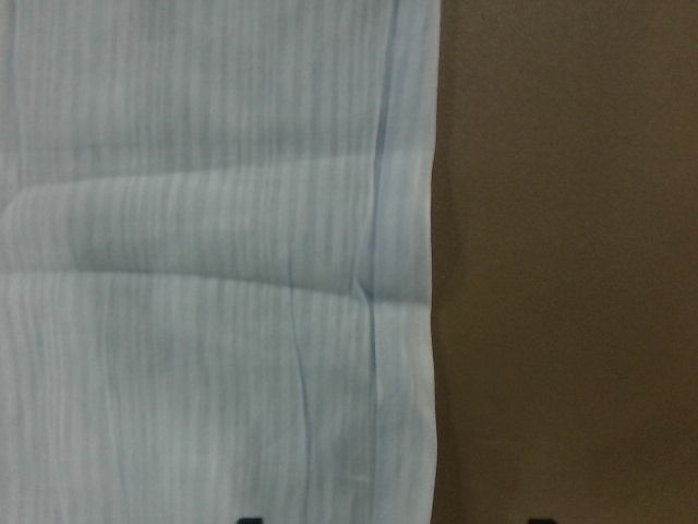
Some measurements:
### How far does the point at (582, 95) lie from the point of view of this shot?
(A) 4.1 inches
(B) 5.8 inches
B

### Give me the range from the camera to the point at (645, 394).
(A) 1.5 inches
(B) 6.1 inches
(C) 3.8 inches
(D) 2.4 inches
B

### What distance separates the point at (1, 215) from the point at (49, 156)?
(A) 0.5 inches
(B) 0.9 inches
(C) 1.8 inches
B

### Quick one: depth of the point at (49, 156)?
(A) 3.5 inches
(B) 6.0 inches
B

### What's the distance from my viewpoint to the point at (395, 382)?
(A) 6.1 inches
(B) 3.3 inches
A

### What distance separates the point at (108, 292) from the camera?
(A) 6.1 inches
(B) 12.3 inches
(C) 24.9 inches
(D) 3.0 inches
A

